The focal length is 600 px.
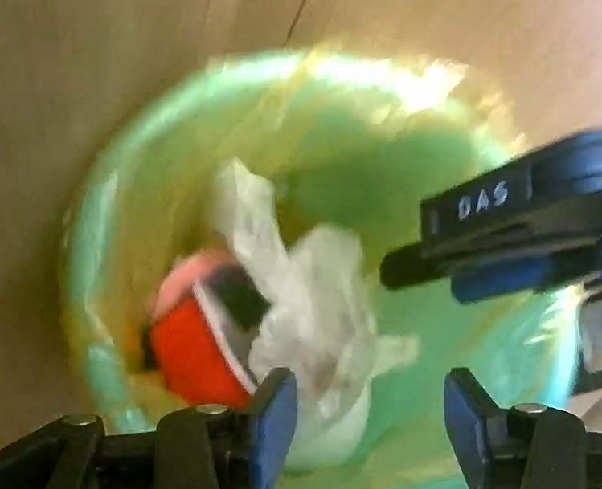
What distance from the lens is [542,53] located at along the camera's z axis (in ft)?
1.097

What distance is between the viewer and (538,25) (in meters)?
0.320

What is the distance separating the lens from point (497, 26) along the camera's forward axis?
335 mm

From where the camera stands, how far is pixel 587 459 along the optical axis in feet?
0.269

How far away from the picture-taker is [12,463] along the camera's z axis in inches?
3.21

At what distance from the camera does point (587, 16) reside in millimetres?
298

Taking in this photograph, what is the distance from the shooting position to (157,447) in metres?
0.088

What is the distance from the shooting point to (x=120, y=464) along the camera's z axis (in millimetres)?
88

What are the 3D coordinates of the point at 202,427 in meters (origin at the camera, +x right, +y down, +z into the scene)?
(-0.017, 0.030, 0.094)

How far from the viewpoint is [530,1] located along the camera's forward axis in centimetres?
30.8
